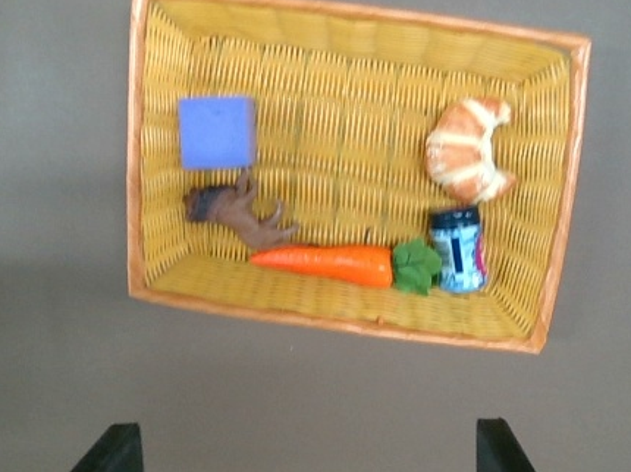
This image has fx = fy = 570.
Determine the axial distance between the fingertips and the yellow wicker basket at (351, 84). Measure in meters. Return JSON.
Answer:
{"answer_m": 0.402}
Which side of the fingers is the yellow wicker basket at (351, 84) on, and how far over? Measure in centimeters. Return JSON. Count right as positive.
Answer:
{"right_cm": 1.6}
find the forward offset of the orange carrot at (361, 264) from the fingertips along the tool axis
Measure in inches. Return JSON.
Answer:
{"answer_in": 15.2}
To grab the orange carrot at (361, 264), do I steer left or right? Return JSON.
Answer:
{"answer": "right"}
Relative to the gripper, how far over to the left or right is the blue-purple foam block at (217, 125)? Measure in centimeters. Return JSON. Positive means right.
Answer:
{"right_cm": -10.2}
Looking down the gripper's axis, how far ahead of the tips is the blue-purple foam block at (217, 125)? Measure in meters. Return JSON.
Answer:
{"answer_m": 0.352}
